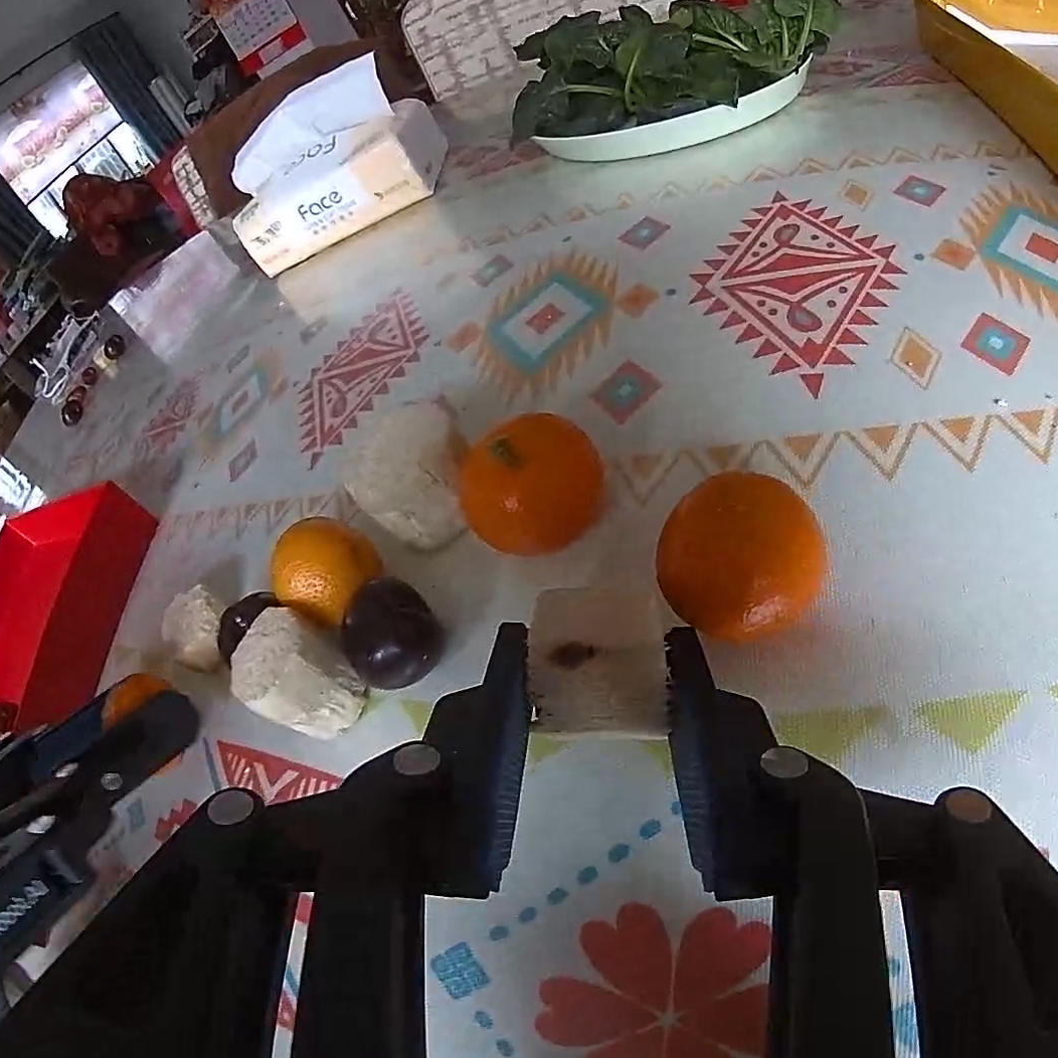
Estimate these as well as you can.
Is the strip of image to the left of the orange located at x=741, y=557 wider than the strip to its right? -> Yes.
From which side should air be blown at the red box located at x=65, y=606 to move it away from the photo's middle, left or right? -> Right.
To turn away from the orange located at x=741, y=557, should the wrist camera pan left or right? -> Left.
